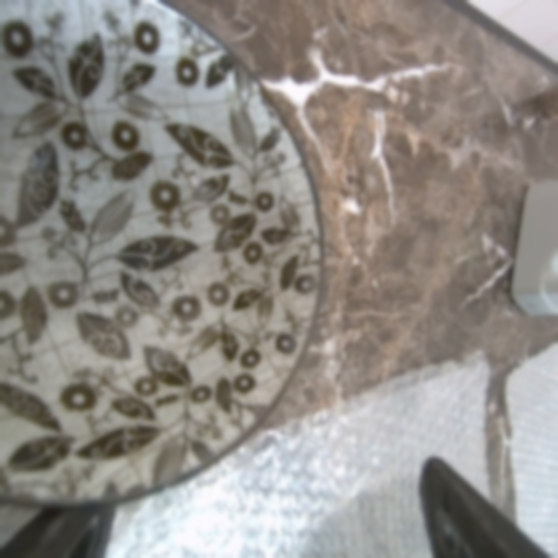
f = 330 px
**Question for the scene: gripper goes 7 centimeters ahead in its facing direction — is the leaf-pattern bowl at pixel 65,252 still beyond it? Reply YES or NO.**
NO

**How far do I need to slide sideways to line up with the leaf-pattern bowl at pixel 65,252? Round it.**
7 centimeters to the left

